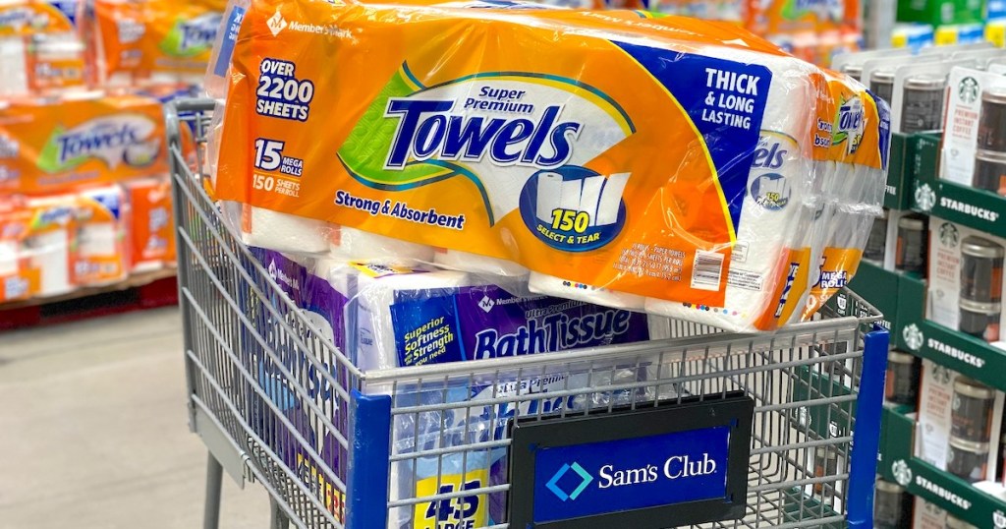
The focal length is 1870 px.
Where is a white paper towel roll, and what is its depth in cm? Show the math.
Position in the image: (764, 203)
Endpoints: (730, 329), (799, 62)
Size in the image = √((799 - 730)² + (329 - 62)²) = 276 px
Real size ≈ 27.5 cm
Depth = focal length × real size / size in the image = 1870 × 27.5 / 276 = 186.3 cm
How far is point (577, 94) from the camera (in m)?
1.908
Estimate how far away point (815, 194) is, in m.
1.893
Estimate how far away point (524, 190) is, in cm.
194.4
